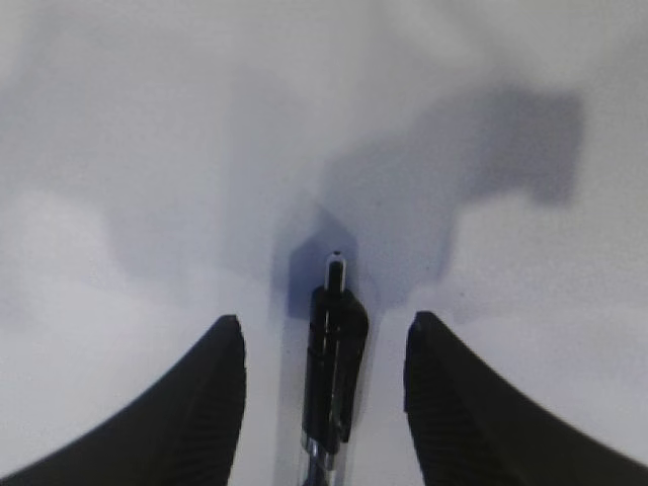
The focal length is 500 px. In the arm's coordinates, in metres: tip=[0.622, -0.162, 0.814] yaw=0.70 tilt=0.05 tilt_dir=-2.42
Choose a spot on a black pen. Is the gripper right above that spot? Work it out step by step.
Black pen: pixel (334, 376)
Going straight down, the gripper lands at: (322, 311)
Gap right in the picture: about 0.003 m
Gap up in the picture: about -0.018 m
Picture right, in the arm's axes = (cos(yaw), sin(yaw)) = (cos(0.70), sin(0.70)) = (0.765, 0.644)
Picture up, in the arm's axes = (-sin(yaw), cos(yaw)) = (-0.644, 0.765)
Move = gap right * picture right + gap up * picture up = 0.003 * (0.765, 0.644) + (-0.018) * (-0.644, 0.765) = (0.014, -0.012) m
New position = tip + move = (0.622, -0.162) + (0.014, -0.012) = (0.636, -0.174) m
Distance to move = sqrt(0.014^2 + (-0.012)^2) = 0.018 m
Lined up (within 0.02 m)? 0.018 < 0.02, so yes
